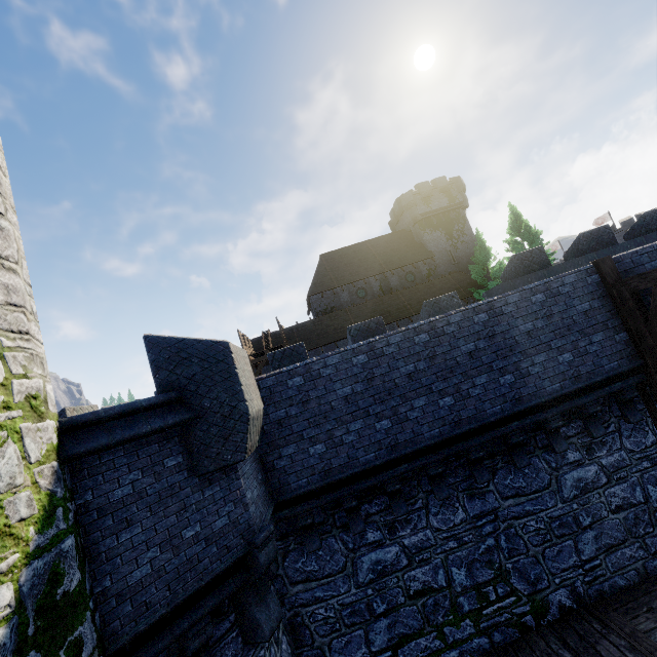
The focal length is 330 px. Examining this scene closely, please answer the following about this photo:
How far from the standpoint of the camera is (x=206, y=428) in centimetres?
488

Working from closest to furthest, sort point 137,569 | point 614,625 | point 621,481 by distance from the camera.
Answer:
point 137,569 < point 614,625 < point 621,481

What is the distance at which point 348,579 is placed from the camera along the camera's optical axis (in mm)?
7031

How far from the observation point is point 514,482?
7531 mm

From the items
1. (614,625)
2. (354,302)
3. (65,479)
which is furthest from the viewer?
(354,302)

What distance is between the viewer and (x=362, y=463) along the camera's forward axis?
6.98m

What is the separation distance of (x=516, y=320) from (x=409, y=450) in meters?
3.92

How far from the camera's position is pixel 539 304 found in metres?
7.79

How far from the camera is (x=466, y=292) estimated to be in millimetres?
34344

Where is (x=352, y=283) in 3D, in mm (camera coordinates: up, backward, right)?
(4983, -36656, 2692)

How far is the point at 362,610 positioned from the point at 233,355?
6226 millimetres

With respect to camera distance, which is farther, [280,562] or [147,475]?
[280,562]

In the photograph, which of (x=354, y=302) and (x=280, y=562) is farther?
(x=354, y=302)

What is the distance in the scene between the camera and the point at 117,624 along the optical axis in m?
3.67

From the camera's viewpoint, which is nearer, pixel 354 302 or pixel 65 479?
pixel 65 479

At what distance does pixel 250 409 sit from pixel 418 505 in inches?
188

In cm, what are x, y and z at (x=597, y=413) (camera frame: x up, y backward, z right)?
(-204, -790, 648)

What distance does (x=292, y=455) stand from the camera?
6.94m

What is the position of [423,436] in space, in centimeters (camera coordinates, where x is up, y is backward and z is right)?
(-235, -713, 206)

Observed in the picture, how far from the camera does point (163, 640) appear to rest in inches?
157

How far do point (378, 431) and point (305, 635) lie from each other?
14.6ft

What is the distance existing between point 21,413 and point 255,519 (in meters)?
3.53

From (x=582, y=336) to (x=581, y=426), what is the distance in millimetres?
2161
